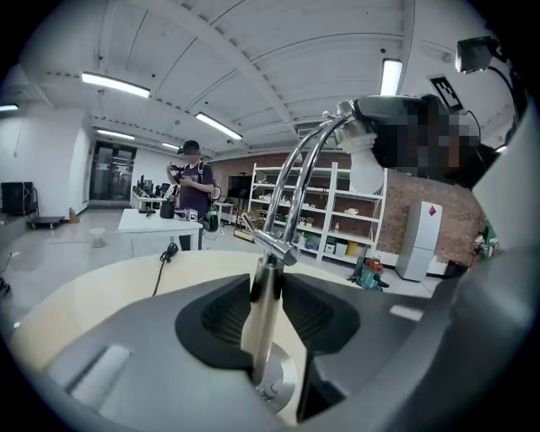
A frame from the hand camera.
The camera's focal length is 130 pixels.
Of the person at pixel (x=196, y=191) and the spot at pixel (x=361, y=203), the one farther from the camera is the spot at pixel (x=361, y=203).
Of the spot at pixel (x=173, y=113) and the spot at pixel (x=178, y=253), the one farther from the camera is the spot at pixel (x=173, y=113).
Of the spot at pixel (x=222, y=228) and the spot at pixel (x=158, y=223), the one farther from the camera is the spot at pixel (x=222, y=228).
